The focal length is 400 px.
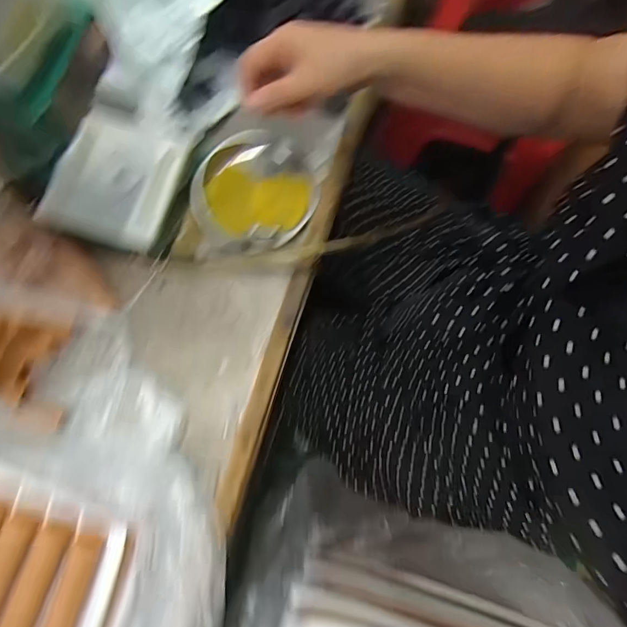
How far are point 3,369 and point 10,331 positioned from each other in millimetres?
36

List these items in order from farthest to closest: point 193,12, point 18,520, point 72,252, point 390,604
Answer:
point 390,604, point 72,252, point 193,12, point 18,520

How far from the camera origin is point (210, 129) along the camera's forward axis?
0.463m

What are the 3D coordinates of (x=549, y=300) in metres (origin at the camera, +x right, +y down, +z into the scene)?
(0.126, -0.007, 0.216)

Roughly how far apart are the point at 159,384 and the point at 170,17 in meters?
0.358

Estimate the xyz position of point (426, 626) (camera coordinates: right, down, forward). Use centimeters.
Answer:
(11.2, 31.0, 40.4)

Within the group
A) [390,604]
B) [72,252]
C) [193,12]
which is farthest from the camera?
[390,604]

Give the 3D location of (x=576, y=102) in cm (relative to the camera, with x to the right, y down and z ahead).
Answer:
(24.6, -19.7, 37.7)

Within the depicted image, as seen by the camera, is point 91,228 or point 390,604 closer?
point 91,228

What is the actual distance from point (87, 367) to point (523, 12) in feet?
2.725

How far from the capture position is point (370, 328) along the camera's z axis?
525 millimetres

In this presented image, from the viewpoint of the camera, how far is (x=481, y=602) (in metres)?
0.549

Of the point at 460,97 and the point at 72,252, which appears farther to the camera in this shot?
the point at 72,252

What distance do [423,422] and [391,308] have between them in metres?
0.171

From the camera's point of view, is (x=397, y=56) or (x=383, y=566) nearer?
(x=397, y=56)

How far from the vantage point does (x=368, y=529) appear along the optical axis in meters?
0.604

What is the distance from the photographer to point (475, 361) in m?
0.333

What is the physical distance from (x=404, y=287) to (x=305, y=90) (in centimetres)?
26.0

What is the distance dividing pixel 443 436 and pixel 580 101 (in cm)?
33.6

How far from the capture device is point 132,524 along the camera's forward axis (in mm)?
337

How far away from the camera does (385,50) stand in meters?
0.336

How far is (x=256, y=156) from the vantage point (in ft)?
1.522

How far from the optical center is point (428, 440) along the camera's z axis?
1.317ft
